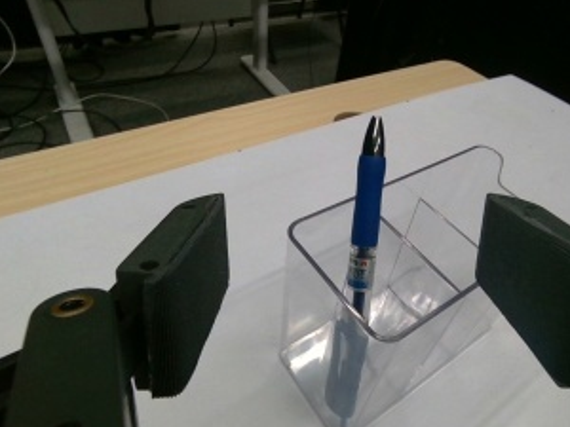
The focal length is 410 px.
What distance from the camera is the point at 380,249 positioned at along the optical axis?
0.184 m

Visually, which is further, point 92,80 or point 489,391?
point 92,80

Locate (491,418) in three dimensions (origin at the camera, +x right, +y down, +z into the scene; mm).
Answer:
(111, 111, 209)

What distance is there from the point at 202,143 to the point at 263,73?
147.0cm

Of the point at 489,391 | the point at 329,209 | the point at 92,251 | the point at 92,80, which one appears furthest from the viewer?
the point at 92,80

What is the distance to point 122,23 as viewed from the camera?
141.9cm

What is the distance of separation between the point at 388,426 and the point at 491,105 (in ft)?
1.254

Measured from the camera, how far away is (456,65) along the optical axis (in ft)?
1.853

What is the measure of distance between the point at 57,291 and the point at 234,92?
154.0 centimetres

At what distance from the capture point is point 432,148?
1.258ft

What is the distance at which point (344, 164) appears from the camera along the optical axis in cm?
35.9

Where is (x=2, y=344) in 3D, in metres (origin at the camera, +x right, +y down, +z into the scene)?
(-0.150, 0.070, 0.234)

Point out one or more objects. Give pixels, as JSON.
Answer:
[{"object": "clear holder", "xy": [390, 276]}, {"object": "blue pen", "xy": [361, 240]}]

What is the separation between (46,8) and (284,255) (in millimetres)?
1432

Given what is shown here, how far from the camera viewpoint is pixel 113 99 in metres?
1.610

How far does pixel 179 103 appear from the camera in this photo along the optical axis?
1.616m

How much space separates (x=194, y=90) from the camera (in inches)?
66.75

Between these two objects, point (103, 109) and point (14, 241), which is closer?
point (14, 241)
